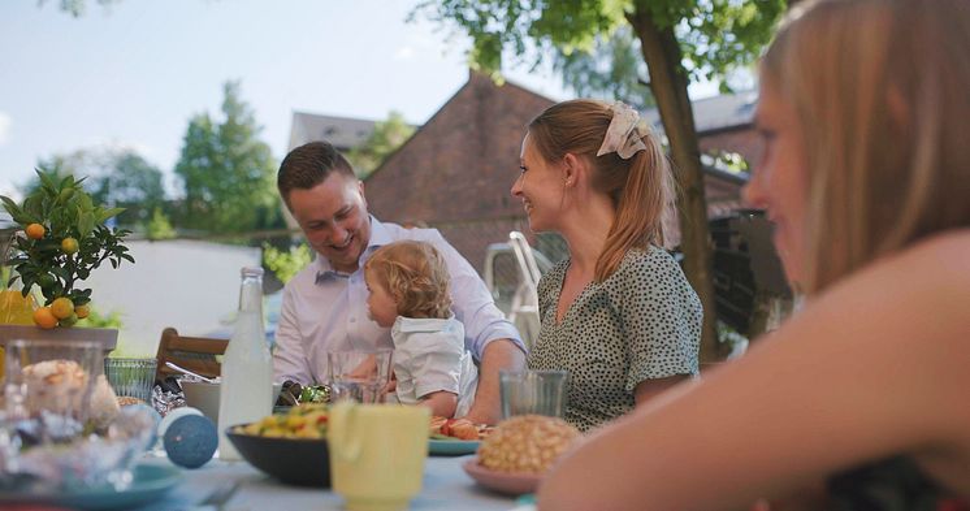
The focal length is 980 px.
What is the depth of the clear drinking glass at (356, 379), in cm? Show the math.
Endpoints: (328, 373), (391, 373)
Physical size ≈ 10.8 cm
Size in the image = 391 − 328 = 63 px
Distance from the camera = focal length × physical size / size in the image = 980 × 10.8 / 63 = 168.0 cm
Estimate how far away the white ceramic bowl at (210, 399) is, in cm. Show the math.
Endpoints: (184, 400), (284, 408)
Physical size ≈ 21.3 cm
Size in the image = √((284 − 184)² + (408 − 400)²) = 100 px
Distance from the camera = focal length × physical size / size in the image = 980 × 21.3 / 100 = 208.7 cm
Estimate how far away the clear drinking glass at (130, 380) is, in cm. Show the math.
Endpoints: (104, 370), (156, 370)
Physical size ≈ 11.4 cm
Size in the image = 156 − 104 = 52 px
Distance from the camera = focal length × physical size / size in the image = 980 × 11.4 / 52 = 214.8 cm
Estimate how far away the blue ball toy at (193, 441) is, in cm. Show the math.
Endpoints: (162, 441), (218, 441)
Physical size ≈ 9.3 cm
Size in the image = 218 − 162 = 56 px
Distance from the camera = focal length × physical size / size in the image = 980 × 9.3 / 56 = 162.8 cm
